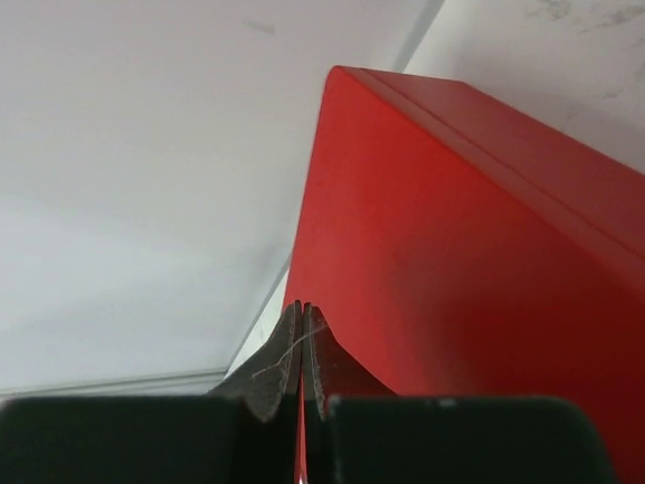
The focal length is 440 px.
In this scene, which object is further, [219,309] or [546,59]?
[219,309]

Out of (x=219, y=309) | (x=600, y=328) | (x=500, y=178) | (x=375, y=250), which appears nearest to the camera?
(x=600, y=328)

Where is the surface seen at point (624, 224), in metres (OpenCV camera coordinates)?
(0.069, -0.004, 0.102)

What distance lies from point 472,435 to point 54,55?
30.2 centimetres

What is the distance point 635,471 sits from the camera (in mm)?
76

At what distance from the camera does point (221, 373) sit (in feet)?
3.623

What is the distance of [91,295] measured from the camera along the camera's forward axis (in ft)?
1.839

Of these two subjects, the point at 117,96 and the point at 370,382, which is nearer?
the point at 370,382

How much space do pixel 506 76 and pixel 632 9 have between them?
5.3cm

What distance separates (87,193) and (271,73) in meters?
0.200

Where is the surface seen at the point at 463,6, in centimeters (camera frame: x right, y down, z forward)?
(7.1, -11.9, 22.4)

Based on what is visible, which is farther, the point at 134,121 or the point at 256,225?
the point at 256,225

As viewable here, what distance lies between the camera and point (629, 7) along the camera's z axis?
0.145m

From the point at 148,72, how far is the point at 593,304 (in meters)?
0.276

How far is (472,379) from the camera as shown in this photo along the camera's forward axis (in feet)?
0.373

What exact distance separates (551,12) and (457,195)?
0.107 meters

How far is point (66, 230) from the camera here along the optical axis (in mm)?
417

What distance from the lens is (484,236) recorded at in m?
0.110

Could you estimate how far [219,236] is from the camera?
1.561 ft

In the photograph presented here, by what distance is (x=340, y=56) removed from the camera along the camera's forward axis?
288 mm

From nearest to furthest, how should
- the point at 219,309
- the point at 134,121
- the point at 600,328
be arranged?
the point at 600,328
the point at 134,121
the point at 219,309

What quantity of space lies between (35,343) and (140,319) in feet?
0.649

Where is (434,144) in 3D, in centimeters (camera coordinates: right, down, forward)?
(3.2, -2.8, 12.8)
